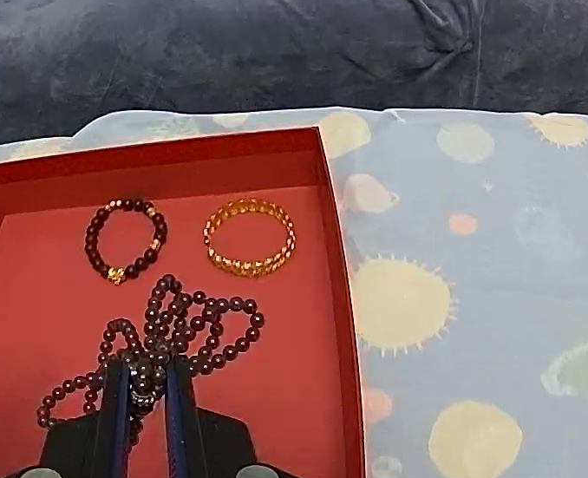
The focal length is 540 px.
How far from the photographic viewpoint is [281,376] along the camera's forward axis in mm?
271

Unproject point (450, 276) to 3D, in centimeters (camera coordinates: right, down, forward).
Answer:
(9.4, 2.1, 31.0)

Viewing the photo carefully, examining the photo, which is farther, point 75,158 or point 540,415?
point 75,158

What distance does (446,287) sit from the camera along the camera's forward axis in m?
0.30

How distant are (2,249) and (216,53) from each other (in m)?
0.53

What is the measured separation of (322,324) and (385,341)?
36mm

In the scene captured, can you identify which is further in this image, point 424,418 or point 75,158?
point 75,158

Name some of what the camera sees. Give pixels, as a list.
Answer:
- tangled purple bead strand [189,322]

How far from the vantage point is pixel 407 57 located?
80.0cm

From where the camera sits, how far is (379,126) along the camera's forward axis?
0.40 meters

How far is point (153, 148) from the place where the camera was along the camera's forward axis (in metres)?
0.34

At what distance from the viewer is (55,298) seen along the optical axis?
0.31 metres

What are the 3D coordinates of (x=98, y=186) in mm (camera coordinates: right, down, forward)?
(-134, -37, 353)

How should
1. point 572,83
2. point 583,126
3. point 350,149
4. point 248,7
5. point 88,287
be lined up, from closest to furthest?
point 88,287 < point 350,149 < point 583,126 < point 248,7 < point 572,83

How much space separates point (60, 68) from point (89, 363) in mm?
649

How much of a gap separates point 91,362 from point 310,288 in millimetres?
130

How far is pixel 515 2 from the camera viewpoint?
749mm

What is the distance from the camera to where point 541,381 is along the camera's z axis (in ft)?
0.85
